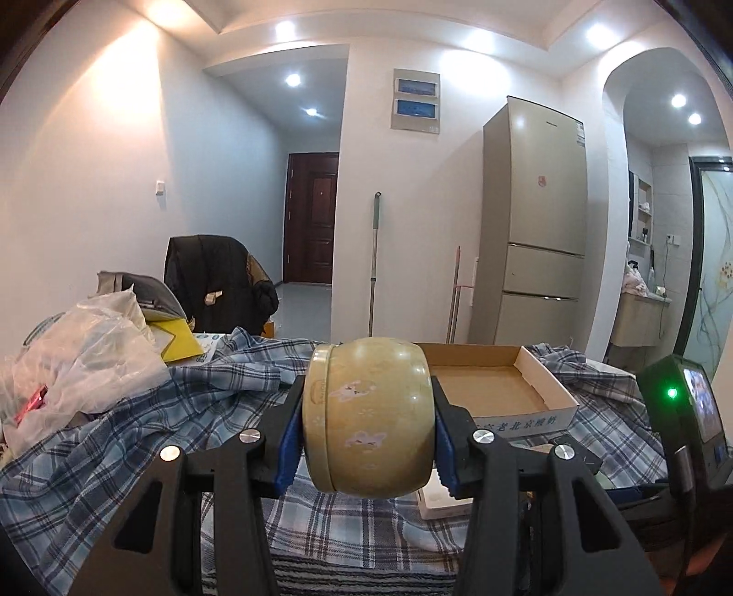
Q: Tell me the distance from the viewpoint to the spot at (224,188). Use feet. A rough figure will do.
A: about 8 ft
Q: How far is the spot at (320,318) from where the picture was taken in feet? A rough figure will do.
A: about 10 ft
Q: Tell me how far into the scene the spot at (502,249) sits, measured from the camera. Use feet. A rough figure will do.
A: about 4 ft
